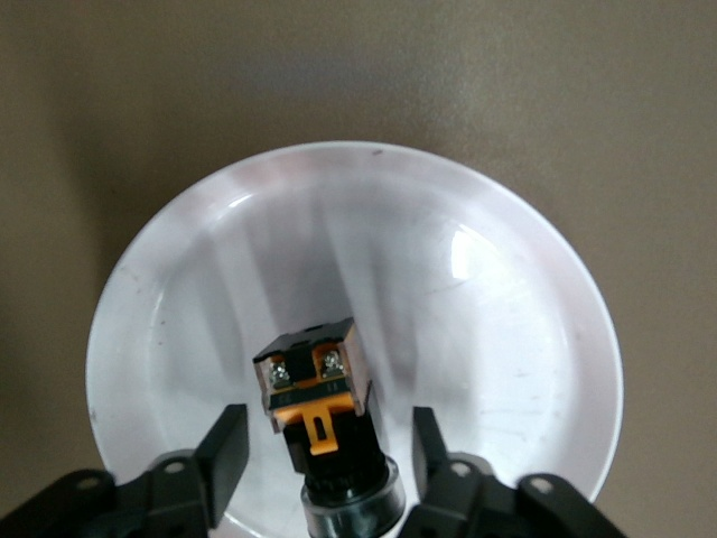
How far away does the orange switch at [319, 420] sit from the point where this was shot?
roughly 13.3 centimeters
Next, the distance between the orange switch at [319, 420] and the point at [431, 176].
roughly 8.3 centimeters
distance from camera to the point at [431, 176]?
roughly 13.5 centimeters
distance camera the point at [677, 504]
roughly 17.6 centimeters
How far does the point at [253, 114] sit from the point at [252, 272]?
roughly 5.4 centimeters
